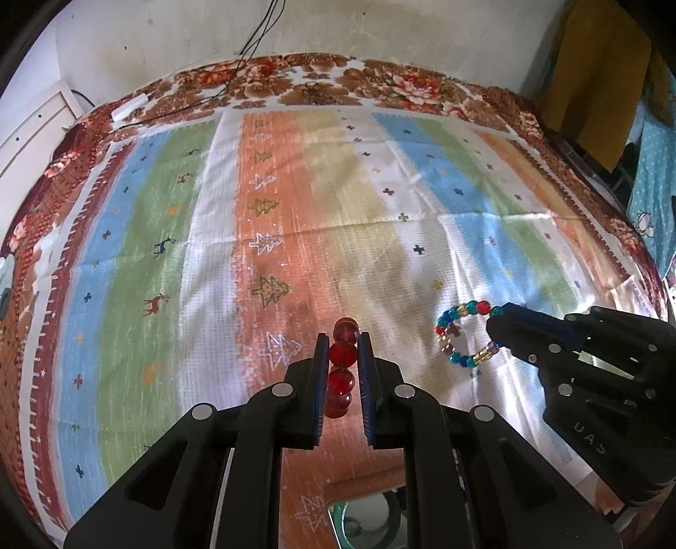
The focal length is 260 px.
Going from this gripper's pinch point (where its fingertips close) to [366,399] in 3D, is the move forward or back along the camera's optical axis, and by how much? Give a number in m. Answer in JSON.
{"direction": "back", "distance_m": 0.051}

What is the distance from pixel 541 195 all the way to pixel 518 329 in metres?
0.62

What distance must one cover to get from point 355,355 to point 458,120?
85.9 cm

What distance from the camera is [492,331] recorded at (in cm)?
13.4

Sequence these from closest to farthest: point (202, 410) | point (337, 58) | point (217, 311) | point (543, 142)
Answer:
point (202, 410), point (217, 311), point (337, 58), point (543, 142)

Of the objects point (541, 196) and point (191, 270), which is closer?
point (191, 270)

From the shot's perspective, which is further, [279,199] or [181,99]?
[181,99]

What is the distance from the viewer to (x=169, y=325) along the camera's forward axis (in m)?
0.23

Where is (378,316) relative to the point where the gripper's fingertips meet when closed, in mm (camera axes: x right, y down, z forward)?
(39, 5, 146)

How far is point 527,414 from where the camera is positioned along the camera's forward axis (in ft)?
0.71

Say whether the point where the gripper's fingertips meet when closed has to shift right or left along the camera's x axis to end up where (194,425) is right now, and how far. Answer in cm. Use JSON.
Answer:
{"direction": "left", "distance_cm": 4.3}

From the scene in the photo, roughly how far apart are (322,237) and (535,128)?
1.09 m

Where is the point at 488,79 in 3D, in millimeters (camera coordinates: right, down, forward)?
(653, -895, 767)

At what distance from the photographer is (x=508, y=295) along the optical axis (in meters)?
0.31

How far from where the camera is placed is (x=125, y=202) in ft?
1.05

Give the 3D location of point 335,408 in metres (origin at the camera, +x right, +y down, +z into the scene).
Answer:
(-0.004, 0.065, 0.119)

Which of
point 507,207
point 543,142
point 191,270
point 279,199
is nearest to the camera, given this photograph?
point 191,270

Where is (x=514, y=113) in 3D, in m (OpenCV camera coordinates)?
(0.717, -0.690, 0.742)

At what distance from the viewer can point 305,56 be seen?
645mm

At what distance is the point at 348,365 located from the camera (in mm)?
119

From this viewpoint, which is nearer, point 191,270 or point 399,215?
point 191,270

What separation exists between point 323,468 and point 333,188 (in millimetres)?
362

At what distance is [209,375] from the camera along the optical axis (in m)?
0.21

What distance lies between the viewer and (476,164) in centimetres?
51.1

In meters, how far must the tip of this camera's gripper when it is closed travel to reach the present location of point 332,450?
0.14

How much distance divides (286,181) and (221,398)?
0.32 m

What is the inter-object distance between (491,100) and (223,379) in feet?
4.00
